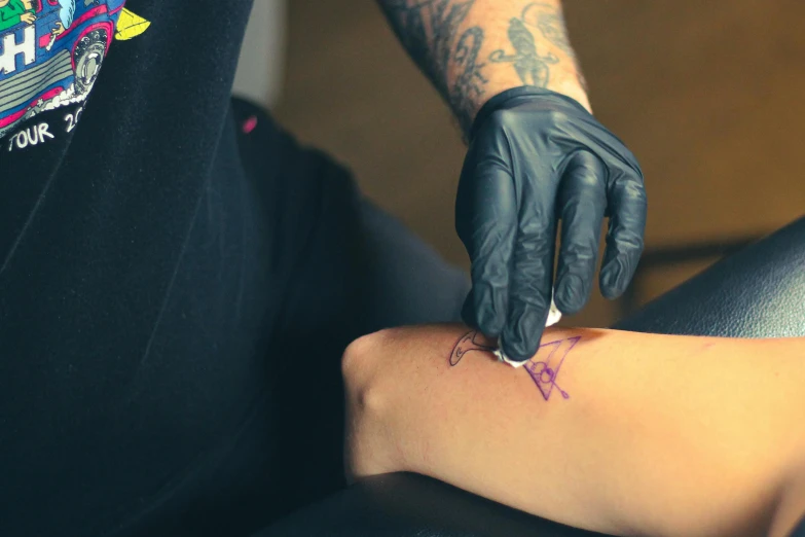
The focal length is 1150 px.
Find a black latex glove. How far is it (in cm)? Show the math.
Pixel: (529, 204)
Endpoints: (525, 358), (558, 95)
Span in pixels = √((558 - 525)² + (358 - 95)²) = 265 px
Actual span ≈ 18.0 cm
Distance from the camera = focal length · actual span / span in pixels = 1150 · 18.0 / 265 = 78.1 cm
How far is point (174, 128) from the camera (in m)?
0.80
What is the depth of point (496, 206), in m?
0.77
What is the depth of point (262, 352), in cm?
91.0
